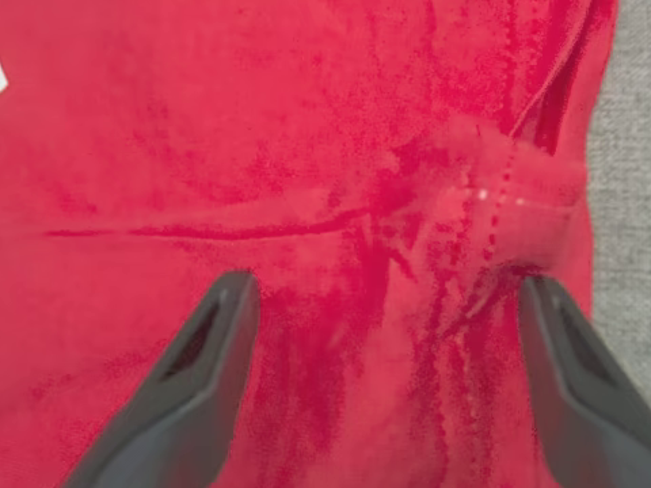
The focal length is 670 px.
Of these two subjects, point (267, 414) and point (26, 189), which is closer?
point (267, 414)

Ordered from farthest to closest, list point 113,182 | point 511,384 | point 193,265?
point 113,182, point 193,265, point 511,384

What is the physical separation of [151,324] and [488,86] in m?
0.08

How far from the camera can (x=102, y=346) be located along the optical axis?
0.438 ft

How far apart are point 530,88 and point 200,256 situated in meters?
0.07

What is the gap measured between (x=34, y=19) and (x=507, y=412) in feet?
0.52

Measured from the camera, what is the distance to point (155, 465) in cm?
7.3

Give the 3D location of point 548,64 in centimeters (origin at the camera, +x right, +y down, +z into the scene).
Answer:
(4.2, -3.4, 12.3)

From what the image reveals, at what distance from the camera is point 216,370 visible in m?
0.09

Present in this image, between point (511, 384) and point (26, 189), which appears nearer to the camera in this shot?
point (511, 384)

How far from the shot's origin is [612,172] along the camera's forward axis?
0.391 feet

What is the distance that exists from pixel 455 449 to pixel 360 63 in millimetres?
81

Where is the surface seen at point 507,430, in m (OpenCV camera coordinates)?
(0.029, 0.030, 0.106)

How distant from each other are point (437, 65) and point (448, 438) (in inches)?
2.86

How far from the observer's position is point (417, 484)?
10.5 cm

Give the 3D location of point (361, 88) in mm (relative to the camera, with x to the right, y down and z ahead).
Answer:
(8, -33, 139)

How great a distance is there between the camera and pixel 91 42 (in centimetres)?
17.0

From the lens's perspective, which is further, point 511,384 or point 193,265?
point 193,265

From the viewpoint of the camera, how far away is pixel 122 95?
0.524 ft

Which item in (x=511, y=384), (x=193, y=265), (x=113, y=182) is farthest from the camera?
(x=113, y=182)

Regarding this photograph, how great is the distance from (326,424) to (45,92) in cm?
11.4

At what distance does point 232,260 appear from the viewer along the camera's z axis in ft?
0.42

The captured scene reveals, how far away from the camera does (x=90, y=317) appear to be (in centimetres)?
13.6
